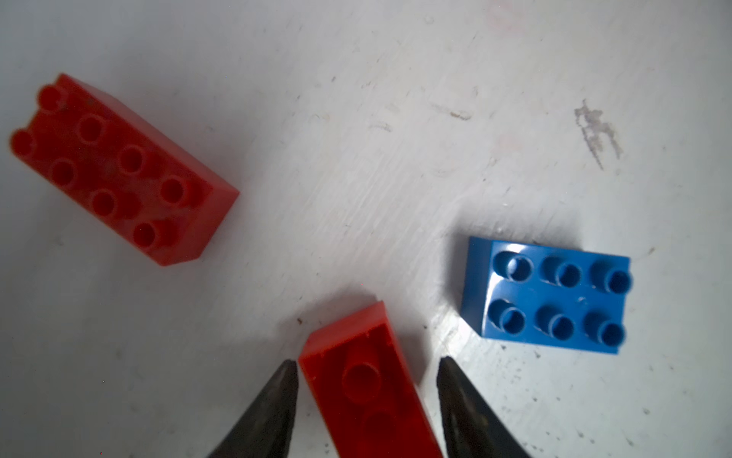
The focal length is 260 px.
* **the narrow red brick at [356, 381] depth from viewpoint (cm):** 8.9
* **camera range to the larger red brick at [119, 171] (cm):** 8.6
* **the dark blue brick at [550, 295] distance from lens (cm):** 8.7
* **sensor-to-pixel [497, 179] distance (cm):** 10.5
* **camera depth of pixel [596, 208] (cm):** 10.5
